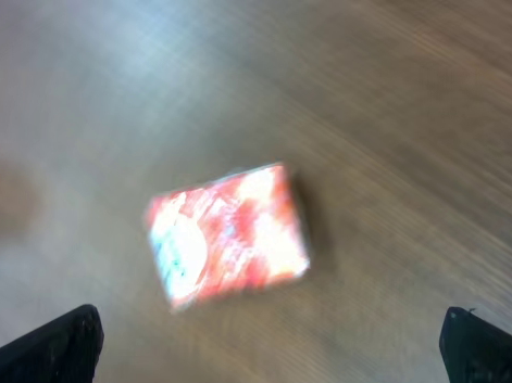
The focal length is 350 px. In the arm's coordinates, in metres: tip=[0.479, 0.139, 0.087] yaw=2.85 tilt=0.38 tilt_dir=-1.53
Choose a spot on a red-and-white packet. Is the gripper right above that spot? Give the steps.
Red-and-white packet: pixel (227, 215)
Where the gripper would land: (292, 254)
Offset right in the image ≈ -0.032 m
Offset up in the image ≈ 0.019 m
Image right, in the arm's axes = (cos(yaw), sin(yaw)) = (cos(2.85), sin(2.85)) = (-0.958, 0.287)
Image up, in the arm's axes = (-sin(yaw), cos(yaw)) = (-0.287, -0.958)
Move = offset right × image right + offset up × image up = -0.032 × (-0.958, 0.287) + 0.019 × (-0.287, -0.958) = (0.025, -0.027) m
Goal = tip + move = (0.479, 0.139) + (0.025, -0.027) = (0.504, 0.112) m
Distance to move = √(0.025² + (-0.027)²) = 0.037 m
Lined up (within 0.02 m)? 0.037 ≥ 0.02, so no
